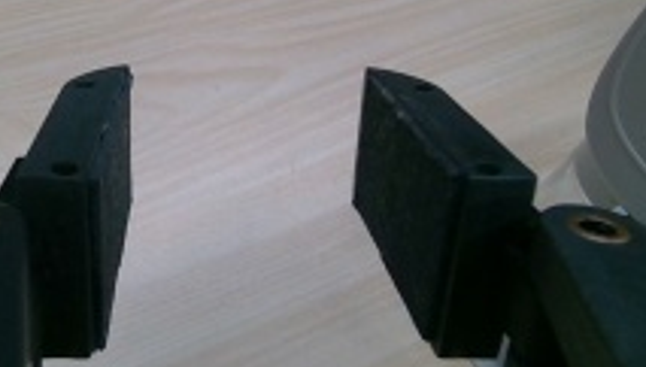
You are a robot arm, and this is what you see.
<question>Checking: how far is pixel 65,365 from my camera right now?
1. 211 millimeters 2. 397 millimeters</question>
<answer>1</answer>
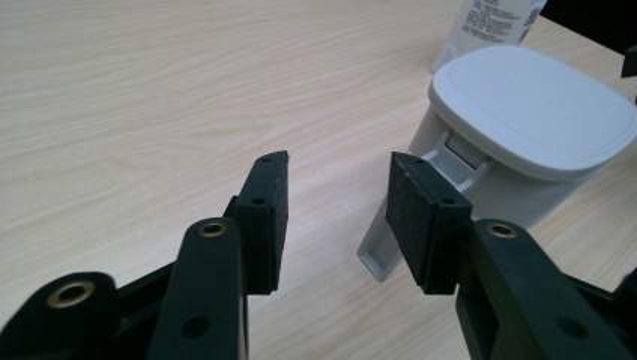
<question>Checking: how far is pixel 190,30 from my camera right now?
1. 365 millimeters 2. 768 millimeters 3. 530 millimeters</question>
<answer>1</answer>
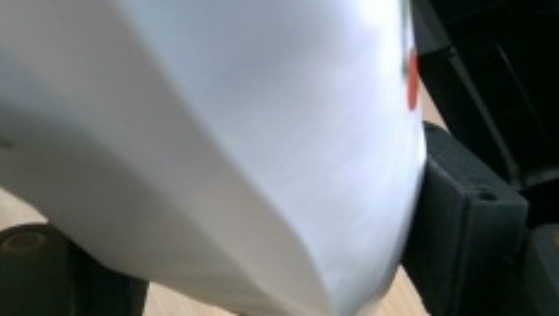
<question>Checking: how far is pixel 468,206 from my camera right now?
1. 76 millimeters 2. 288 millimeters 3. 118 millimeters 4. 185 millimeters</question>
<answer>1</answer>
